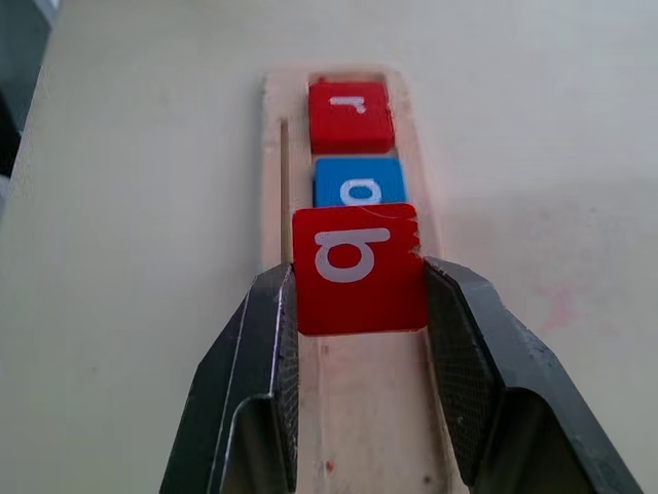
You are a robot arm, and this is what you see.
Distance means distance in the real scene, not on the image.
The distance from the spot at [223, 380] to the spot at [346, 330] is 37 millimeters.
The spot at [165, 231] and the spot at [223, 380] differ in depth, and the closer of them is the spot at [223, 380].
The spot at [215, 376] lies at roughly 62 millimeters from the camera.
